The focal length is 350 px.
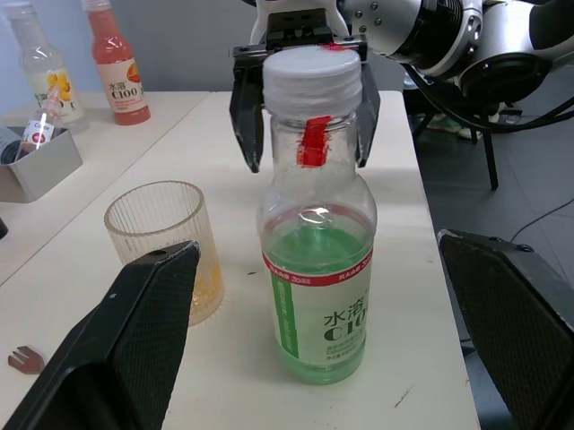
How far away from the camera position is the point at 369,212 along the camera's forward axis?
0.567 feet

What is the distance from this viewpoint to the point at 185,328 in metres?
0.09

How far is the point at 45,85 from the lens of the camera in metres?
0.54

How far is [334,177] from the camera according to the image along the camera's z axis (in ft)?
0.52

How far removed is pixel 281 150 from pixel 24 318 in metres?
0.27

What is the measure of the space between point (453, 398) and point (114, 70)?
0.63 m

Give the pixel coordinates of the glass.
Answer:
(166, 240)

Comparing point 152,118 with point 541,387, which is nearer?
point 541,387

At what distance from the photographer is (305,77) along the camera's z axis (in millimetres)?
130

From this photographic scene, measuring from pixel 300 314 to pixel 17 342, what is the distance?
0.23m

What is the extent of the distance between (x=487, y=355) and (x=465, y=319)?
0.037 ft

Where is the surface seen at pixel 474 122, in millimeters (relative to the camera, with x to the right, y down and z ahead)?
(174, -86, 321)

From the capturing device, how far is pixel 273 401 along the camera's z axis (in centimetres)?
21.8

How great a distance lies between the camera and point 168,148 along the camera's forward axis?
0.53 metres

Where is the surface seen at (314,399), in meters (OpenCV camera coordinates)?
(0.018, 0.114, 0.217)

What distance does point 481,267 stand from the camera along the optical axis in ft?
0.27

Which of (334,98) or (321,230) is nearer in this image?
(334,98)

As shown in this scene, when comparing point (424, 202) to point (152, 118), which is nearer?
point (424, 202)
